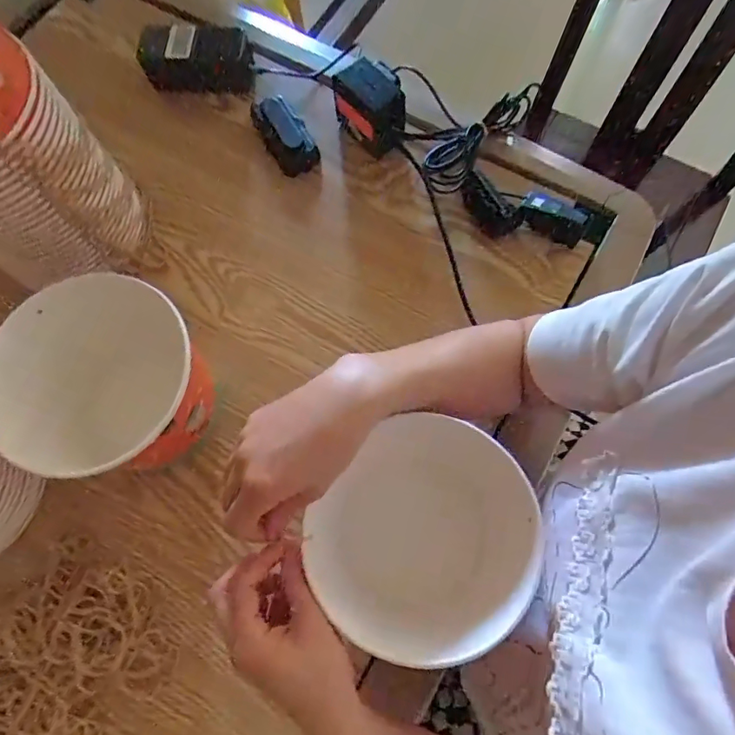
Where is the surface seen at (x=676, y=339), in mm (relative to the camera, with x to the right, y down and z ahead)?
(180, -16, 285)

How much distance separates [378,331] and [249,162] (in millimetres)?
273

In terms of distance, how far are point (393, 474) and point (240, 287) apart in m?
0.270

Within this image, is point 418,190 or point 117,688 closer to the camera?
point 117,688

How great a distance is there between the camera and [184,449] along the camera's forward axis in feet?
1.613

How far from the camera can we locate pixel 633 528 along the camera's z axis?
30.1 centimetres

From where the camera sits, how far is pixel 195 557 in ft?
1.506

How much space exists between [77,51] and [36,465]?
24.69 inches

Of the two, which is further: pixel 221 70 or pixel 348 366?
pixel 221 70

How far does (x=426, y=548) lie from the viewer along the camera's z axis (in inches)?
18.63

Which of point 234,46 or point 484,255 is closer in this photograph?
point 484,255

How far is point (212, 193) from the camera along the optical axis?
0.598 m

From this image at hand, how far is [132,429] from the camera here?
1.527 ft

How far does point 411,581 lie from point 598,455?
0.721 ft

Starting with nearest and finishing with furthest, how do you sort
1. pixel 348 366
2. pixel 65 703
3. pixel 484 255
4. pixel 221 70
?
pixel 348 366 → pixel 65 703 → pixel 484 255 → pixel 221 70

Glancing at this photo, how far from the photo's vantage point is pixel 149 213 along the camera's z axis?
58.4cm

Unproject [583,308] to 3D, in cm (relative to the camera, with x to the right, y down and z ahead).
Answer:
(16.7, -4.5, 37.8)

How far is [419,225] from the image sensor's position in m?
0.570

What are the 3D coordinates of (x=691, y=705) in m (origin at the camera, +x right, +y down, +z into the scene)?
(0.151, 0.157, 0.227)

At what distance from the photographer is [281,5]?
3.838 ft

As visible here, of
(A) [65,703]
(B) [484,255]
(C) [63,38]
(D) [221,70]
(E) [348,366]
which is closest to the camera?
(E) [348,366]

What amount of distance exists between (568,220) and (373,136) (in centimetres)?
24.6

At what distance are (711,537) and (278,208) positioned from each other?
0.523 meters
